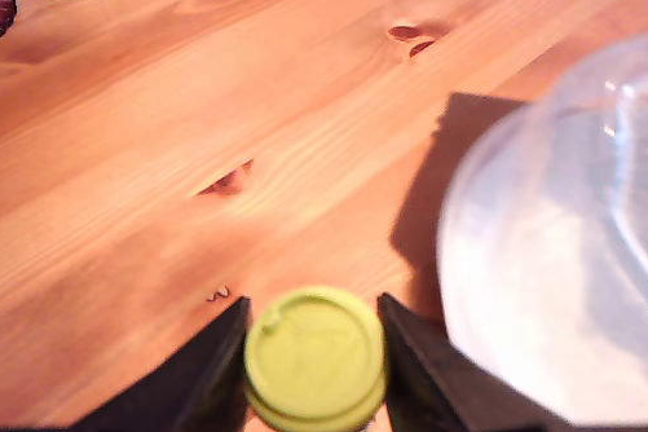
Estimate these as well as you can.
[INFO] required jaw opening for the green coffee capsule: 28 mm.
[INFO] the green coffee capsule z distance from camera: 108 mm.
